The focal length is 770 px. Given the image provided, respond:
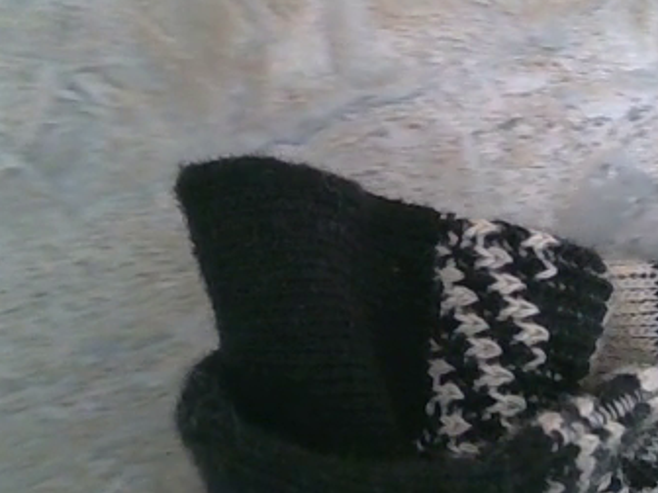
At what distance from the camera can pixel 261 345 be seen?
0.08 meters

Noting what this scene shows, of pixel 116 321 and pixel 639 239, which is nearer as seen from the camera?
pixel 116 321

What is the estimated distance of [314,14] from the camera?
0.12 m

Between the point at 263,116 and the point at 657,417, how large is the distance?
2.74 inches

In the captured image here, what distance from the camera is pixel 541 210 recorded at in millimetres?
131

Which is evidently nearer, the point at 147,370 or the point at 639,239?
the point at 147,370

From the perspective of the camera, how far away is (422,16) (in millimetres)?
122

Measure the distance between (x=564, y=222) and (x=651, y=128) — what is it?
0.083 feet

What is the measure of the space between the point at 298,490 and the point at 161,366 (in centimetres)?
5.3

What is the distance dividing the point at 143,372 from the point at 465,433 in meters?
0.05

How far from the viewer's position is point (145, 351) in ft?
0.38

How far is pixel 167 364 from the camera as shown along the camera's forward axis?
0.384 ft

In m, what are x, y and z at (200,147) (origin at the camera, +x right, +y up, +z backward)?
(-0.018, 0.014, -0.115)

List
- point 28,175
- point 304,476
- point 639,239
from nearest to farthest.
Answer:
1. point 304,476
2. point 28,175
3. point 639,239

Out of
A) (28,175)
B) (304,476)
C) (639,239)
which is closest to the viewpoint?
(304,476)

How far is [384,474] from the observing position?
0.221 ft

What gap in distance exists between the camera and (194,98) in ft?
0.37

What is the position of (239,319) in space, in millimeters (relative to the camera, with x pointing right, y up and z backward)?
(-9, -8, -85)

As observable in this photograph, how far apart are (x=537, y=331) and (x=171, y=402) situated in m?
0.06

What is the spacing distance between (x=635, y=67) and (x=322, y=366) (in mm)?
88

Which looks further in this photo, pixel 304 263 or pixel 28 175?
pixel 28 175

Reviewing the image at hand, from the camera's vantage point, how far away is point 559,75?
12.9 centimetres

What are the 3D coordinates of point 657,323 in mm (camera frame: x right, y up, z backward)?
(50, -12, -113)
